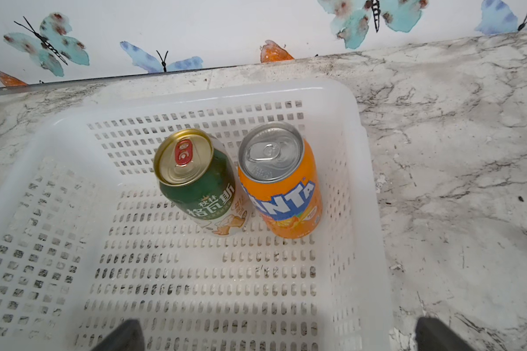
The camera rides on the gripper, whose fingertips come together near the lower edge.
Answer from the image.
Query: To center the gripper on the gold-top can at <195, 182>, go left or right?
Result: left
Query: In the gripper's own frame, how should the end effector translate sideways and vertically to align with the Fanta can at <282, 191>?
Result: 0.6 cm right, 2.6 cm down
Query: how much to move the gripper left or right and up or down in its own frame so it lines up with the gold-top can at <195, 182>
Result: 6.3 cm left, 2.5 cm down
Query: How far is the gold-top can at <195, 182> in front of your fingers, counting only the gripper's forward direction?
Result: approximately 14.4 cm
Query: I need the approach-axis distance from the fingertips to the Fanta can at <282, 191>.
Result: approximately 13.2 cm
